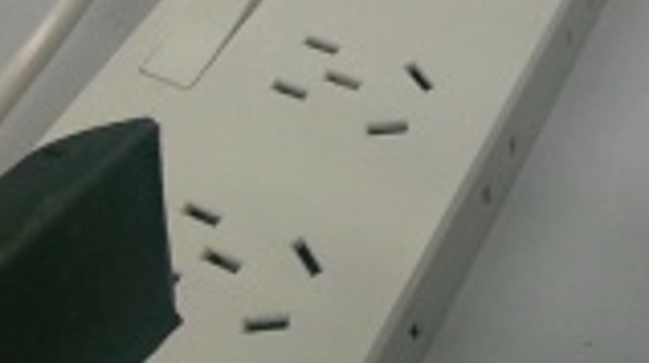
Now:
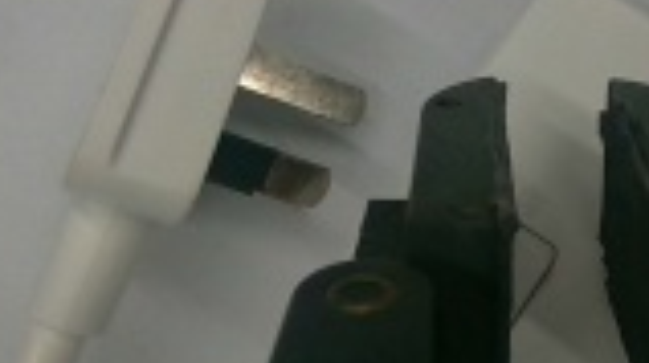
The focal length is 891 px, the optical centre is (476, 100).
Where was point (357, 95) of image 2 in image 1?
out of view
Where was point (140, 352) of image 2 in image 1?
[142, 20]
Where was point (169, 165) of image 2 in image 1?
out of view
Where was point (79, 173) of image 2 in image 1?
out of view
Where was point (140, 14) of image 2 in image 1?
out of view
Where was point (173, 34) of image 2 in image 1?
out of view
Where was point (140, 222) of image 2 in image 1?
out of view
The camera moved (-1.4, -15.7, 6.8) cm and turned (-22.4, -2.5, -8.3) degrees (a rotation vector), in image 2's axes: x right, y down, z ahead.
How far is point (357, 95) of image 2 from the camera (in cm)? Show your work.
In image 1: out of view, so can't triangulate
Depth ≈ 13.7 cm
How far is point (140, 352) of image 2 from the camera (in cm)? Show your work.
In image 1: (142, 20)
Lens distortion: small
Corrected for the turn = (142, 20) rotated by (22.4, 2.5, 8.3) degrees = (189, -412)
Shift in y = -412 − 352 = -764 px
Pixels from centre = -412 − 100 = -512 px
Depth = (focal length × move down − pixels from centre × move ahead) ÷ shift = (891 × (-15.7) − (-512) × 6.8) ÷ (-764) = (-13988.7 − (-3481.6)) ÷ (-764) = -10507.1 ÷ (-764) = 13.8 cm
